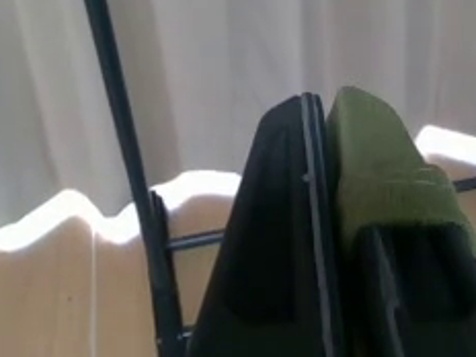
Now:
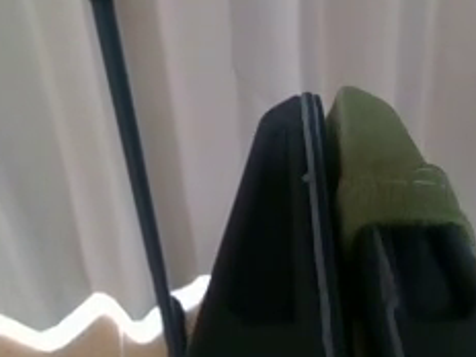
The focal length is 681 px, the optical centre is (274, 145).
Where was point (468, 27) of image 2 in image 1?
out of view
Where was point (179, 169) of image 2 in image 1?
[153, 22]
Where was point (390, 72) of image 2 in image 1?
out of view
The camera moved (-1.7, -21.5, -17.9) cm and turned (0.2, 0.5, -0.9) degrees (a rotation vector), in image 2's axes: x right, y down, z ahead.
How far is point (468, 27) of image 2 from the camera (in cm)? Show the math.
Match in image 1: out of view, so can't triangulate
Depth by eye ≈ 102.6 cm
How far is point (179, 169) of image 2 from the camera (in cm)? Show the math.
Match in image 1: (153, 22)
Lens distortion: small
Corrected for the turn = (153, 22) rotated by (-0.2, -0.5, 0.9) degrees = (149, 22)
Shift in y = 22 - 169 = -147 px
Pixels from centre = 22 - 145 = -123 px
Depth = (focal length × move down - pixels from centre × move ahead) / shift = (681 × (-21.5) - (-123) × (-17.9)) / (-147) = (-14641.5 - 2201.7) / (-147) = -16843.2 / (-147) = 114.6 cm
